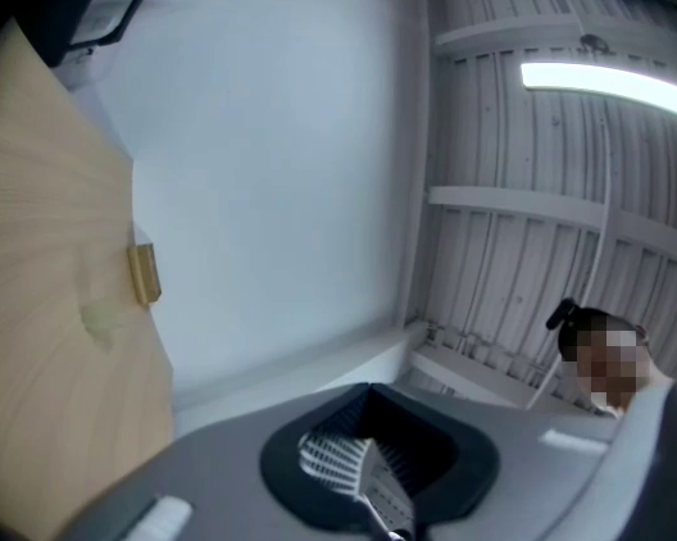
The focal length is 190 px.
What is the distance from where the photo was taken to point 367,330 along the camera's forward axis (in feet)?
5.207

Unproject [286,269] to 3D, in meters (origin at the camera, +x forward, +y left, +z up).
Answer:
(1.054, 0.285, 0.006)

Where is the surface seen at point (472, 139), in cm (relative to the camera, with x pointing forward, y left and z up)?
(129.4, -112.4, 118.8)

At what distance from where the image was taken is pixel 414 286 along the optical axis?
1688 millimetres

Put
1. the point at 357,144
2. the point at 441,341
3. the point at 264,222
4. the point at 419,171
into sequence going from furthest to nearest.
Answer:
the point at 441,341 → the point at 419,171 → the point at 357,144 → the point at 264,222

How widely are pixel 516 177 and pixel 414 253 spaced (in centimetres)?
105.4

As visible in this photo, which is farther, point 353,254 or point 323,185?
point 353,254

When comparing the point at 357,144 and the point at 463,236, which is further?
the point at 463,236

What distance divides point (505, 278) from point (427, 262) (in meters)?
0.714

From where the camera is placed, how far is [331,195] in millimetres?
1106

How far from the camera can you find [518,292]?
1.175 metres

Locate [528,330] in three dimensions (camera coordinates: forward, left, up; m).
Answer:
(1.108, -1.567, -0.465)

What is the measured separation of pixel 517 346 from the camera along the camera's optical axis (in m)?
1.180

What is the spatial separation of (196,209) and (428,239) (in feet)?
5.519

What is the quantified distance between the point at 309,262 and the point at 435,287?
1345 millimetres

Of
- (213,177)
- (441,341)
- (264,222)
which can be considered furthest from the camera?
(441,341)

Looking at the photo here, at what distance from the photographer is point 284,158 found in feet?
2.955

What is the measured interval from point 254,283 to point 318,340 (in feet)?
2.003

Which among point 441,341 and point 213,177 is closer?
point 213,177

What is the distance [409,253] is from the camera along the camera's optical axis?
5.164ft

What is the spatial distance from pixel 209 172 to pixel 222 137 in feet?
0.541

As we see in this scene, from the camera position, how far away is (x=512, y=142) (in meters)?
1.045

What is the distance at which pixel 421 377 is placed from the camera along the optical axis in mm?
2013
